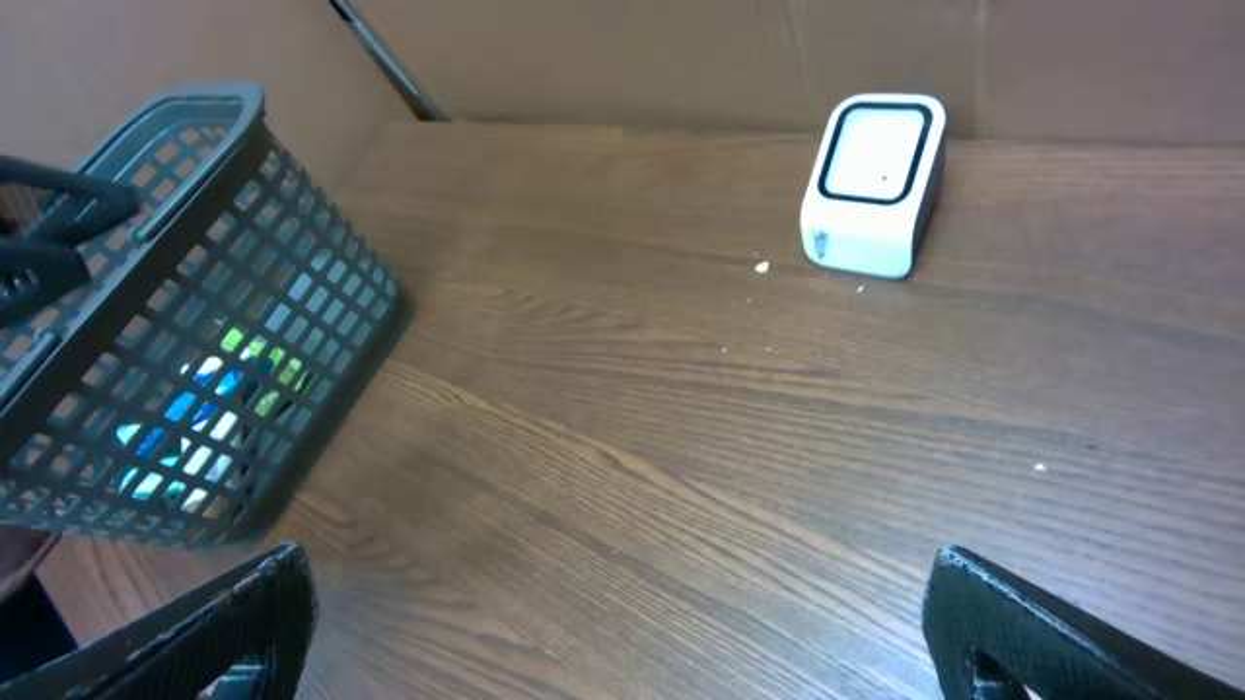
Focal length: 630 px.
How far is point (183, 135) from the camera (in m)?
0.717
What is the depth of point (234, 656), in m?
0.076
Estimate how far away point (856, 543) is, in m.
0.422
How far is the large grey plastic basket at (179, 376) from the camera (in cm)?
54.8
